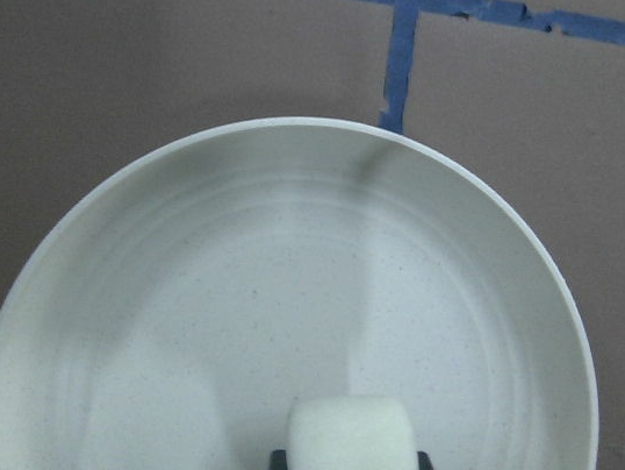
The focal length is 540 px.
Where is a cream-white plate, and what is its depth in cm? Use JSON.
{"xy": [266, 265], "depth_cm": 19.8}
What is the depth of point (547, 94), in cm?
21.3
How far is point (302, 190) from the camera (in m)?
0.20
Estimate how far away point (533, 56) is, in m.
0.21
